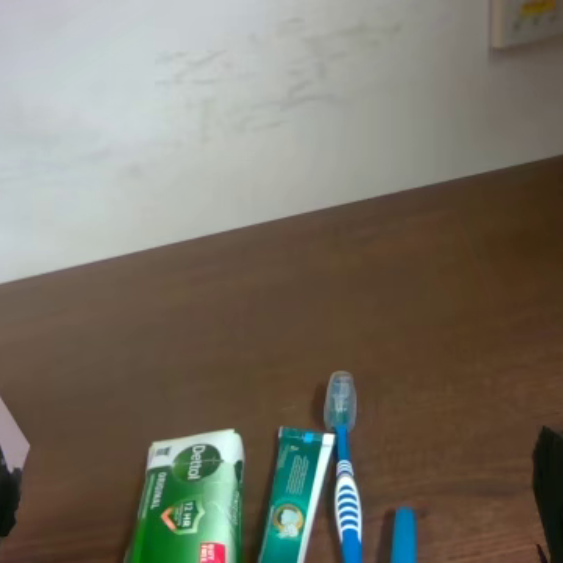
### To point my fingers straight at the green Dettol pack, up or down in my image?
Down

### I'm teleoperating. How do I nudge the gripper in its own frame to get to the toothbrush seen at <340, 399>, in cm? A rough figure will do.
Right 5 cm, down 12 cm, forward 18 cm

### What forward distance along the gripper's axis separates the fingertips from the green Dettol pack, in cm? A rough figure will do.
10 cm

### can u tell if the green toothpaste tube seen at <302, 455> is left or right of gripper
Right

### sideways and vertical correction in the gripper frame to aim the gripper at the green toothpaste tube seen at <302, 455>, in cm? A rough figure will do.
Right 3 cm, down 14 cm

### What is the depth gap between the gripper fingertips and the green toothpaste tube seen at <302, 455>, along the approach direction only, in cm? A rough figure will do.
15 cm

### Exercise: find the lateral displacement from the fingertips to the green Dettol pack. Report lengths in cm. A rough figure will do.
Left 3 cm

